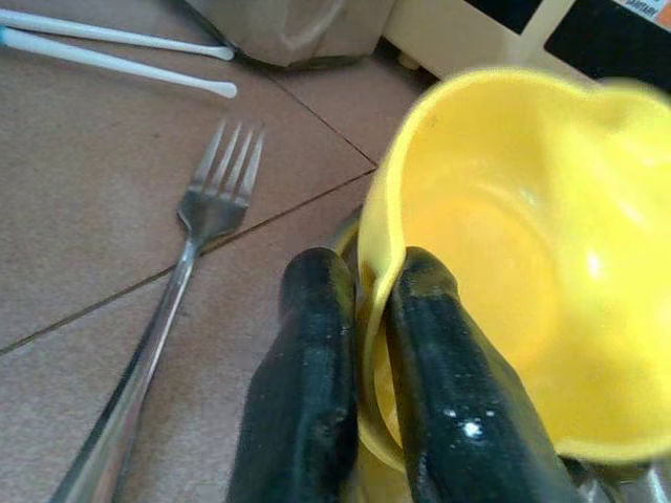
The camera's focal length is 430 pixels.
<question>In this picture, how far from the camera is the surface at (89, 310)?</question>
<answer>12.2 centimetres.</answer>
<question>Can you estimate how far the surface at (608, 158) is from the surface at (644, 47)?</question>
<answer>10.4 centimetres.</answer>
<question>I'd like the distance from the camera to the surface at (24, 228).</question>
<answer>13.2 centimetres.</answer>
